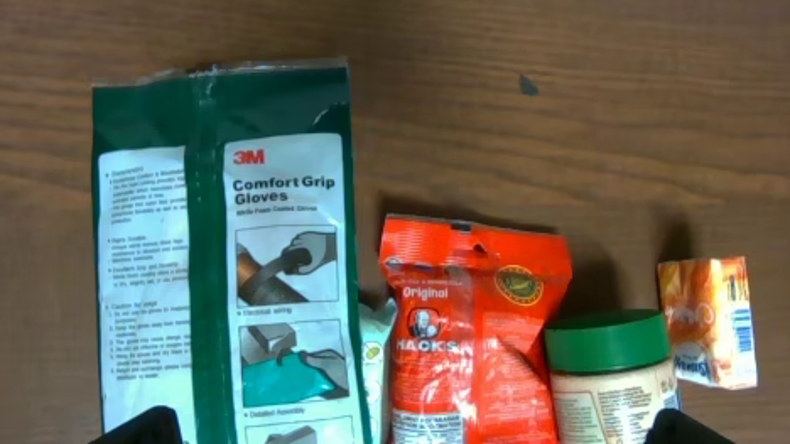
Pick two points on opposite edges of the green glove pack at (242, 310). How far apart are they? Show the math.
Actual span ≈ 13.0 cm
Edges: (100, 322), (356, 302)
Span in pixels = √((356 − 100)² + (322 − 302)²) = 257 px
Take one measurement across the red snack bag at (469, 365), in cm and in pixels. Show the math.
Actual span ≈ 8.6 cm
Edges: (392, 365), (546, 365)
Span in pixels = 546 − 392 = 154 px
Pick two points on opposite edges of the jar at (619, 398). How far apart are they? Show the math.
Actual span ≈ 6.1 cm
Edges: (556, 408), (675, 390)
Span in pixels = √((675 − 556)² + (408 − 390)²) = 120 px
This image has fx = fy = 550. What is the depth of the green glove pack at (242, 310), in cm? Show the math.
Depth = focal length × actual span / span in pixels = 550 × 13.0 / 257 = 27.8 cm
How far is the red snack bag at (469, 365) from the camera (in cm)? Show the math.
Depth = focal length × actual span / span in pixels = 550 × 8.6 / 154 = 30.7 cm
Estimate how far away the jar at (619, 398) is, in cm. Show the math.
Depth = focal length × actual span / span in pixels = 550 × 6.1 / 120 = 28.0 cm
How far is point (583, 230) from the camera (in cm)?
35.0
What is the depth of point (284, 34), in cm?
32.1
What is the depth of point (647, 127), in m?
0.367
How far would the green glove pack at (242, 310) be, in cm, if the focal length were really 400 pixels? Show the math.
Depth = focal length × actual span / span in pixels = 400 × 13.0 / 257 = 20.2 cm
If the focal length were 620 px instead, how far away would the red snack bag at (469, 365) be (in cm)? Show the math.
Depth = focal length × actual span / span in pixels = 620 × 8.6 / 154 = 34.6 cm
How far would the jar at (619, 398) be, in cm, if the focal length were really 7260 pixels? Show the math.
Depth = focal length × actual span / span in pixels = 7260 × 6.1 / 120 = 369.1 cm
